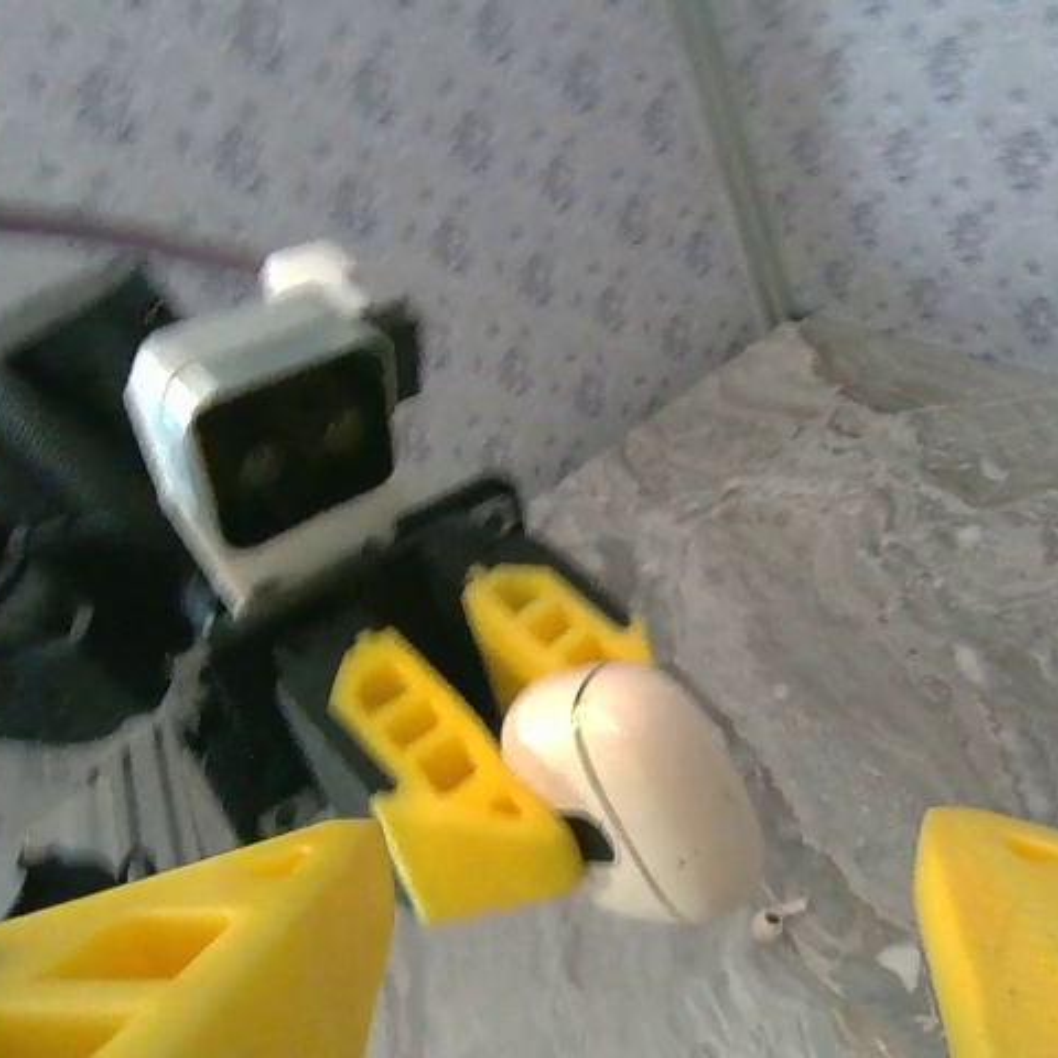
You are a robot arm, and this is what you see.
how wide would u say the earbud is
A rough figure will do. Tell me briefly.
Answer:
3 centimeters or so.
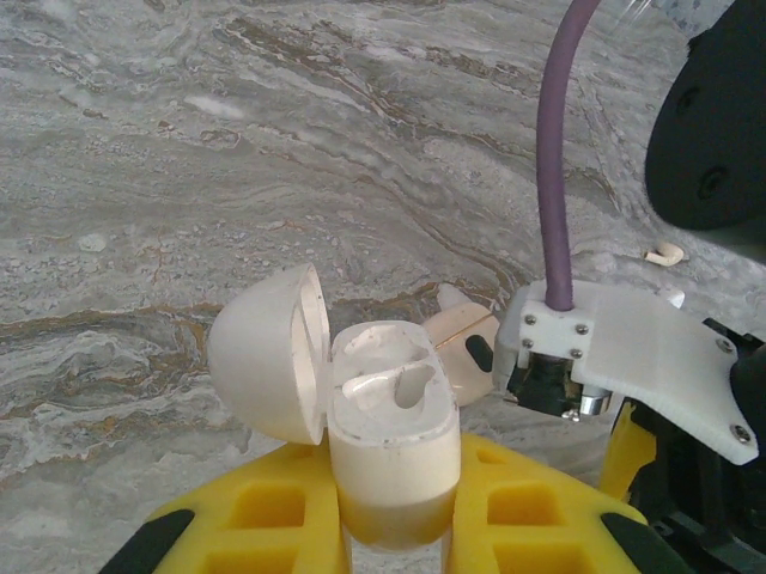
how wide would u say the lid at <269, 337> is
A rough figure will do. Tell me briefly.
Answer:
2 centimeters or so.
